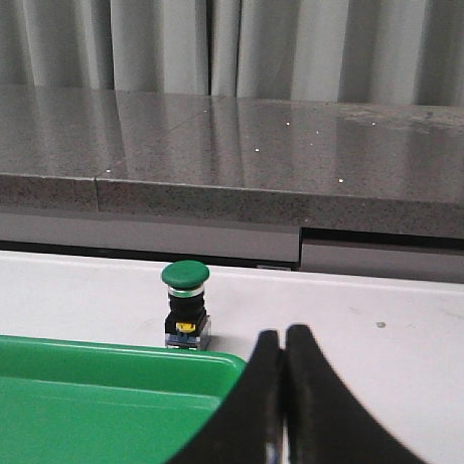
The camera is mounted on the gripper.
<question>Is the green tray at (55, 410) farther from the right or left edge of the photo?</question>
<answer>right</answer>
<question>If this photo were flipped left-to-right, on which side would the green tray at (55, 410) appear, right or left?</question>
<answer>right</answer>
